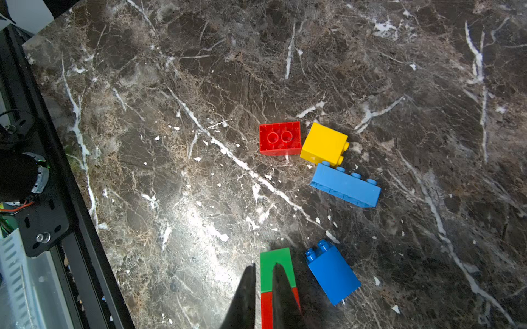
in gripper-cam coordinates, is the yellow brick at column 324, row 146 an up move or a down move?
Up.
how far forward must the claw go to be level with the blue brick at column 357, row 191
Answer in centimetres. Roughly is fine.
9 cm.
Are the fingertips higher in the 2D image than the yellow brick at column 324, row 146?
No.
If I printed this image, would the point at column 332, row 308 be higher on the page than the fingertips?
No.
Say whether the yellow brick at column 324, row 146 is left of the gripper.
No.
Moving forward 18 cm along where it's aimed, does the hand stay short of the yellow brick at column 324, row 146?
No.
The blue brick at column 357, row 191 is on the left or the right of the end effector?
Right.
